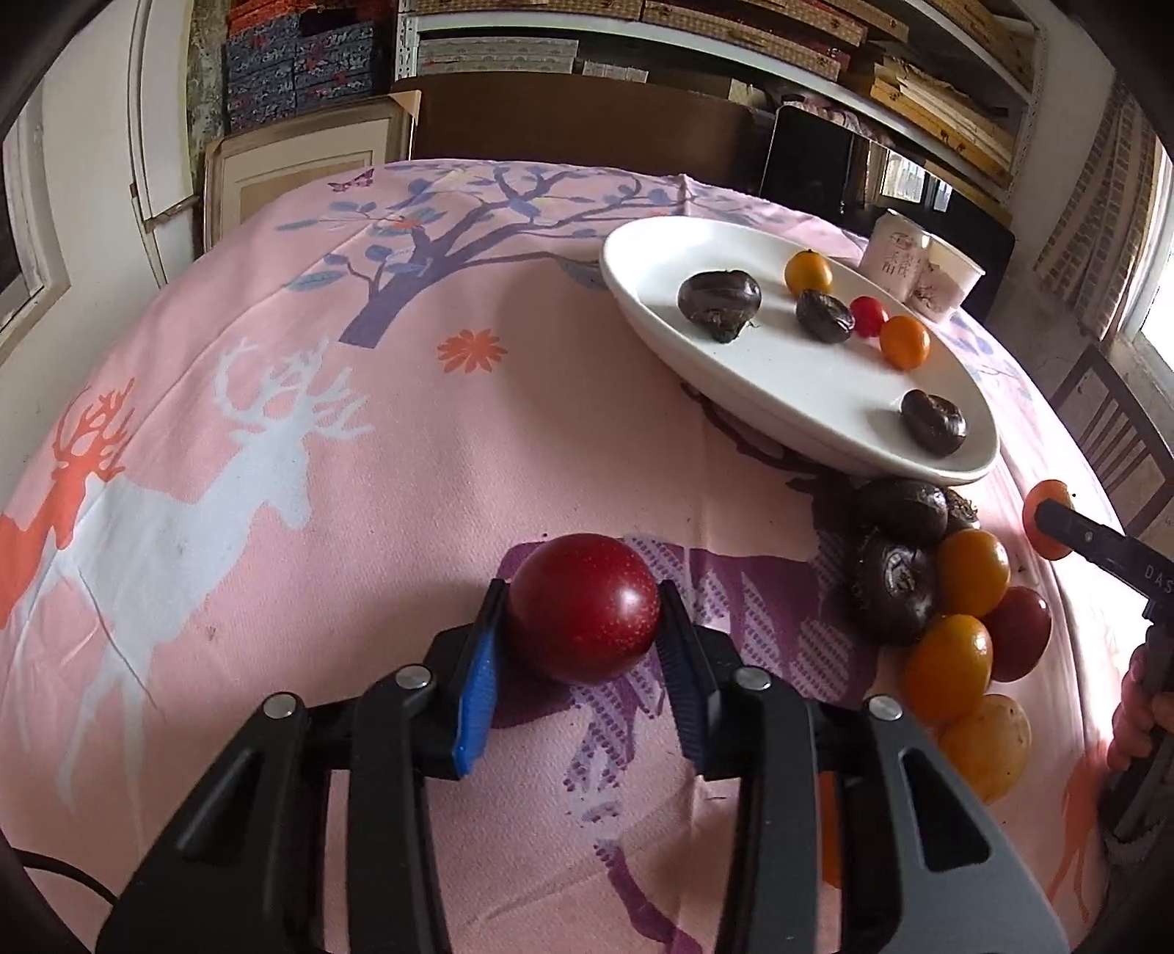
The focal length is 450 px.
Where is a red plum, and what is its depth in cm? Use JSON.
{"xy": [582, 618], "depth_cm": 9.7}
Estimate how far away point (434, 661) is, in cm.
8.5
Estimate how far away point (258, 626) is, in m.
0.109
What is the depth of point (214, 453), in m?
0.140
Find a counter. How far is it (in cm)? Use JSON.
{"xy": [366, 456], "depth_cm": 15.6}
